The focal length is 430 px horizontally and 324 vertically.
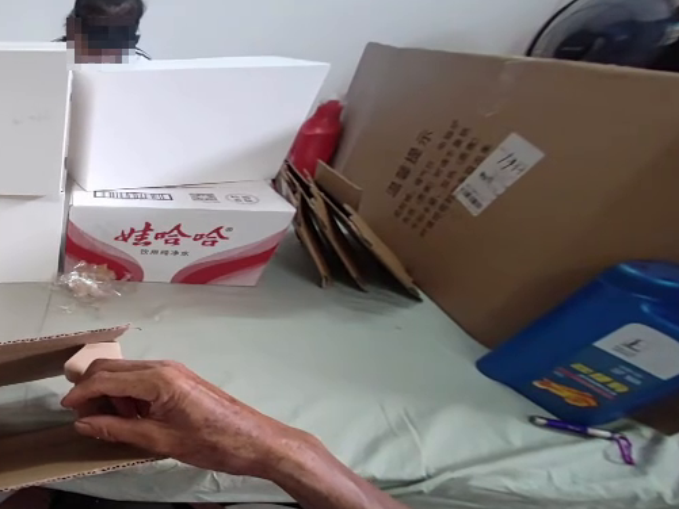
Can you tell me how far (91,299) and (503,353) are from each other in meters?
0.552

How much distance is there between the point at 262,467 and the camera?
0.883 ft

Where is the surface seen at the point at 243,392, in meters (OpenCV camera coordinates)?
(-0.086, 0.228, 0.590)

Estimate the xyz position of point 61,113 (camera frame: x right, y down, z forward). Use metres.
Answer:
(-0.275, -0.237, 0.471)

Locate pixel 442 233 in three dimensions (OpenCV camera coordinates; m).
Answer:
(0.145, -0.043, 0.983)

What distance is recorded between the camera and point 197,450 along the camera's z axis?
260 millimetres

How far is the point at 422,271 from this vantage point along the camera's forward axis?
39.89 inches

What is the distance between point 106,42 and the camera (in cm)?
110.8

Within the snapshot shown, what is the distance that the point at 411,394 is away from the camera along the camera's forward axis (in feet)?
2.359

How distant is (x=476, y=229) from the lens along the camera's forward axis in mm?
914

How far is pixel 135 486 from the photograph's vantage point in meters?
0.456

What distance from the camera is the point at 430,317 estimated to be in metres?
0.917

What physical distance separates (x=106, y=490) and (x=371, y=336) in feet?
1.635

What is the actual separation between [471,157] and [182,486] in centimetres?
75.9

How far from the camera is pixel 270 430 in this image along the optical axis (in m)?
0.287
